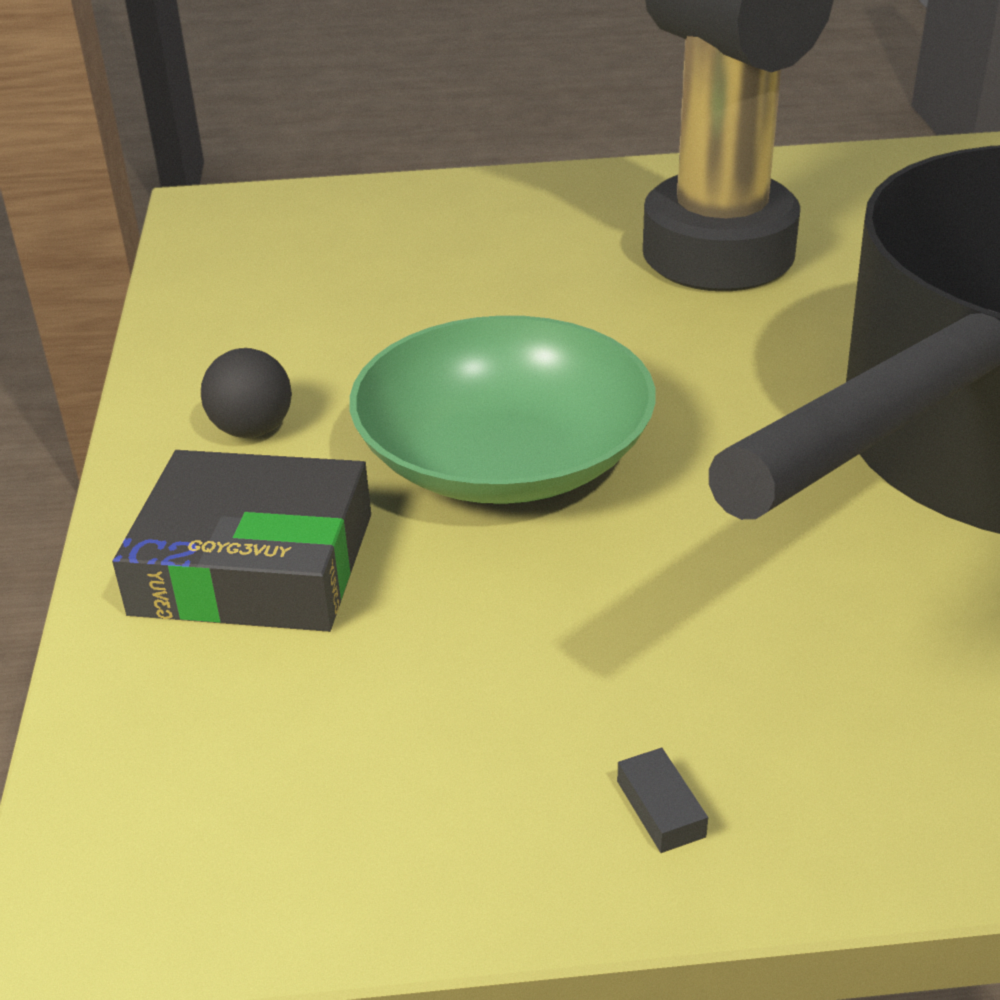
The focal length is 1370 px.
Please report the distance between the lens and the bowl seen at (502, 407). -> Roughly 62.3 cm
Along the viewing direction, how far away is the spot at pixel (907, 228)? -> Roughly 61.7 cm
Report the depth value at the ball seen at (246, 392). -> Roughly 59.0 cm
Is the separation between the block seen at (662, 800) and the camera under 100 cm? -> Yes
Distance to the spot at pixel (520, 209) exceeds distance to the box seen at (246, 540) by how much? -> Roughly 28.0 cm
